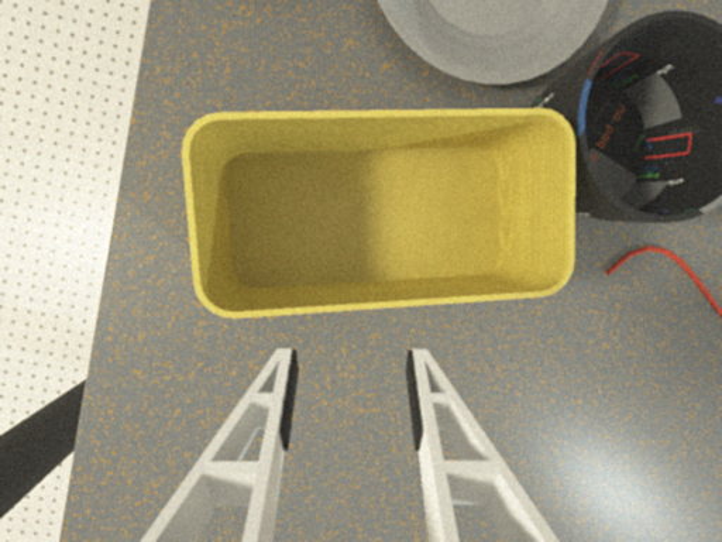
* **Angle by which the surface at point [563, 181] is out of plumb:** 2 degrees
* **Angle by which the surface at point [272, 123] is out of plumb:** 2 degrees
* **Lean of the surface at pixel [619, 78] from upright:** 10 degrees
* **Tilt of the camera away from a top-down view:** 9 degrees
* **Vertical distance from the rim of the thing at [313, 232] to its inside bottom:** 4 inches
